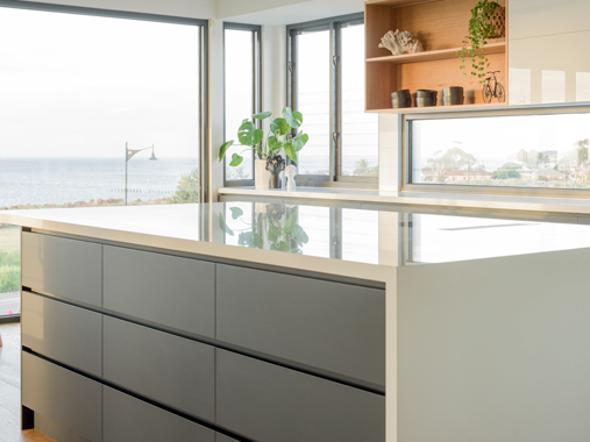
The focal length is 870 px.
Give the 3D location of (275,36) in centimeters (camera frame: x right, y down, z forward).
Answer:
(-16, -153, 735)

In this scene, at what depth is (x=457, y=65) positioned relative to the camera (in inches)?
224

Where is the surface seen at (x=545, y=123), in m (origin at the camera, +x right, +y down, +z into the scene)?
(1.52, -0.59, 5.26)

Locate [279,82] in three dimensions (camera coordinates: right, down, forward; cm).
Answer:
(-12, -116, 737)

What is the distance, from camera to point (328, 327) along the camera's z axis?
1968 mm

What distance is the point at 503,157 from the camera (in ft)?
18.3

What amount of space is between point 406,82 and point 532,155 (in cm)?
116

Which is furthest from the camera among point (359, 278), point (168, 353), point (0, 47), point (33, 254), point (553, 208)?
point (0, 47)

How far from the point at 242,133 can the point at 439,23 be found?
1886 mm

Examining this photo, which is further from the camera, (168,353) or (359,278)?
(168,353)

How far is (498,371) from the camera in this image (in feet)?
6.39

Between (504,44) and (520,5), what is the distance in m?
0.29

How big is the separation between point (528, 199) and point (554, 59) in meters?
0.78

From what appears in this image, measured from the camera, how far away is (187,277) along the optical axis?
2505mm

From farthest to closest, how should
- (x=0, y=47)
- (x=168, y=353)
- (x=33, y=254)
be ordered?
(x=0, y=47) > (x=33, y=254) > (x=168, y=353)

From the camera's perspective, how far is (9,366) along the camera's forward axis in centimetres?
467

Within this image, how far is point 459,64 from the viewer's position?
568cm

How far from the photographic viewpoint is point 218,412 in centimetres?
238

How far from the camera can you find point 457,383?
73.6 inches

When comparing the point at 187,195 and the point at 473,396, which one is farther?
the point at 187,195

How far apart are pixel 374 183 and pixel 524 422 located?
15.4 feet

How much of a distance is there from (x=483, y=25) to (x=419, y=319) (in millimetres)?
3752

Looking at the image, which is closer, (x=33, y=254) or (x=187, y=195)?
(x=33, y=254)
